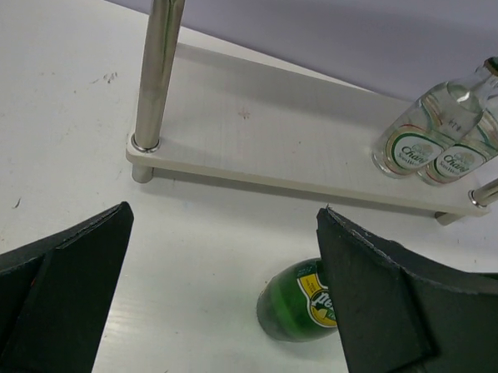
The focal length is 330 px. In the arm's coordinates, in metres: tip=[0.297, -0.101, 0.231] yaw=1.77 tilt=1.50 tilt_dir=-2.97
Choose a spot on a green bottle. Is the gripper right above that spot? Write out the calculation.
Green bottle: at (296, 310)
Going straight down, the gripper lands at: (158, 314)
Offset right in the image ≈ 0.103 m
Offset up in the image ≈ -0.005 m
Image right, in the arm's axes = (cos(yaw), sin(yaw)) = (cos(1.77), sin(1.77)) = (-0.198, 0.980)
Image up, in the arm's axes = (-sin(yaw), cos(yaw)) = (-0.980, -0.198)
Move = offset right × image right + offset up × image up = 0.103 × (-0.198, 0.980) + (-0.005) × (-0.980, -0.198) = (-0.015, 0.102) m
New position = tip + move = (0.297, -0.101) + (-0.015, 0.102) = (0.282, 0.001) m
Distance to move = √((-0.015)² + 0.102²) = 0.103 m
Lined up (within 0.02 m)? 0.103 ≥ 0.02, so no
